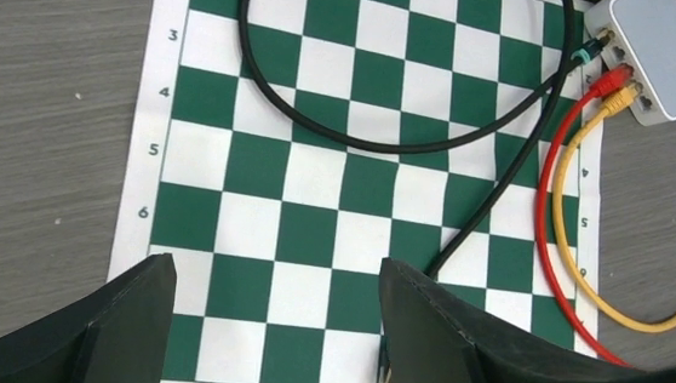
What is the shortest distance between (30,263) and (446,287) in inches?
9.97

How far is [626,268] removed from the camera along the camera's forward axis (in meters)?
0.410

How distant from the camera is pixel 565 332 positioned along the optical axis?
38.0 cm

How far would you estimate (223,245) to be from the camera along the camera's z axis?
0.305m

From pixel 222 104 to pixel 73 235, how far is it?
0.116m

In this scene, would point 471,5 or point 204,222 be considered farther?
point 471,5

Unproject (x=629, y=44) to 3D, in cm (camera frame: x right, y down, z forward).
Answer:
(21.1, -10.8, 40.6)

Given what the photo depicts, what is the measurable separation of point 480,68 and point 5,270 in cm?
33.3

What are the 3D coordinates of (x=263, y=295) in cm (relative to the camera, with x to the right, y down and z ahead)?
(-4.5, 6.2, 30.9)

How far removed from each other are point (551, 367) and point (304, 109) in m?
0.280

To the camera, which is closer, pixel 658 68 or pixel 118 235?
pixel 118 235

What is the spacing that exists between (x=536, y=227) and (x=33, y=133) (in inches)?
13.02

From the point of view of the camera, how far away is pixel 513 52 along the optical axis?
0.401m

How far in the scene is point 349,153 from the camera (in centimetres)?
34.0

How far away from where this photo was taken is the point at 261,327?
12.04 inches

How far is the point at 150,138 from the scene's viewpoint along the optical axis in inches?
11.67

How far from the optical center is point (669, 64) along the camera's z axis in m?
0.420

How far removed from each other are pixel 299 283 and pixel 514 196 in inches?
6.60

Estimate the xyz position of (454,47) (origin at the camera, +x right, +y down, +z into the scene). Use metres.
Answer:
(0.082, -0.102, 0.384)

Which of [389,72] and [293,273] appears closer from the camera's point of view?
[293,273]

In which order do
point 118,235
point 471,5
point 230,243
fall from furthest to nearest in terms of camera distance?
point 471,5 > point 230,243 > point 118,235

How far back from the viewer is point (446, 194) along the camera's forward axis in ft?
1.191

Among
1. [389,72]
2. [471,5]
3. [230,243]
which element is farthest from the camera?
[471,5]
